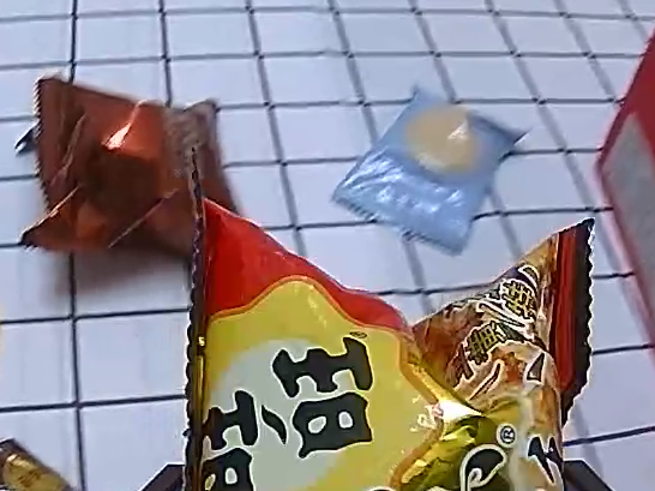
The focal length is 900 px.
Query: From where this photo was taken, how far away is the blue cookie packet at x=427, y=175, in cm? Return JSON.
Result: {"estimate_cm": 40.3}
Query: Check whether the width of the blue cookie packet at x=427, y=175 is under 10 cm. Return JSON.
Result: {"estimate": true}
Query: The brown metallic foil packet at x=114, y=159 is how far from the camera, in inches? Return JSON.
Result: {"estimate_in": 12.7}
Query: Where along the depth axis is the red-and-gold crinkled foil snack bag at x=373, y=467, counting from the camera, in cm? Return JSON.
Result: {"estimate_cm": 13.2}
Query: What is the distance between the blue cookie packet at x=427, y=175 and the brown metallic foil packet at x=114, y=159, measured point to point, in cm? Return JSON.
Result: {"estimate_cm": 14.5}
